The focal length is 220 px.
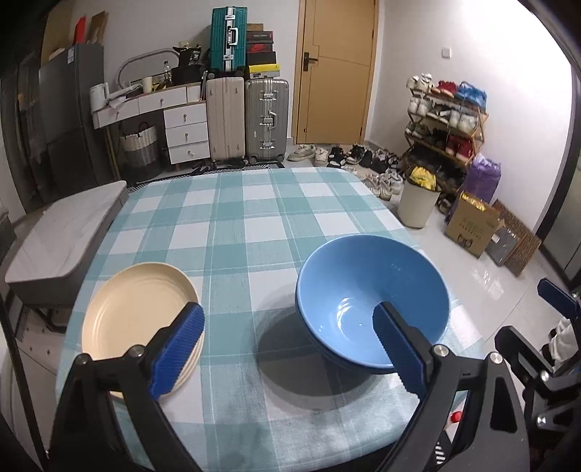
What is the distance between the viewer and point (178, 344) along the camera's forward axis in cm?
8.0

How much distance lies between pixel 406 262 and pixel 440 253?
43.29 inches

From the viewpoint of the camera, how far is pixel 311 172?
65.6 centimetres

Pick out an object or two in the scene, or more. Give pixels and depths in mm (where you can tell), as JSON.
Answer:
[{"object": "checked tablecloth", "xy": [236, 225], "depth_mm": 440}, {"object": "cardboard box", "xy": [472, 225], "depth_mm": 1011}, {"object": "grey bench", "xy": [62, 232]}, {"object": "white bin", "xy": [418, 203], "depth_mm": 1124}, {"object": "shoe rack", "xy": [447, 120], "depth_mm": 1094}]

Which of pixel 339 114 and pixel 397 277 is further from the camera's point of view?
pixel 339 114

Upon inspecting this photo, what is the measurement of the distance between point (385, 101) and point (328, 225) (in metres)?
2.343

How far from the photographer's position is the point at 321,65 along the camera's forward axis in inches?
68.53

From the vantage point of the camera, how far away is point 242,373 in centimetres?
22.8

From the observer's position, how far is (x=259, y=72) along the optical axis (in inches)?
55.10

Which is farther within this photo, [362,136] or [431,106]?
[362,136]

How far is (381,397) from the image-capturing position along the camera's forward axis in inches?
8.04

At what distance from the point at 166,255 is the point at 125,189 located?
708 millimetres

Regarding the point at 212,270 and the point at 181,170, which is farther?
the point at 181,170

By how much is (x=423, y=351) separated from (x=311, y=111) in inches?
97.37

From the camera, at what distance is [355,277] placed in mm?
283

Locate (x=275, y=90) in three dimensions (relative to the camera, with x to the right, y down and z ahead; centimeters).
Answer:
(-9.6, -116.0, 143.1)

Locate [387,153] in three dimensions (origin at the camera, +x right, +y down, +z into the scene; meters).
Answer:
(0.977, -0.863, 1.918)

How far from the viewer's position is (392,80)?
172.3 centimetres
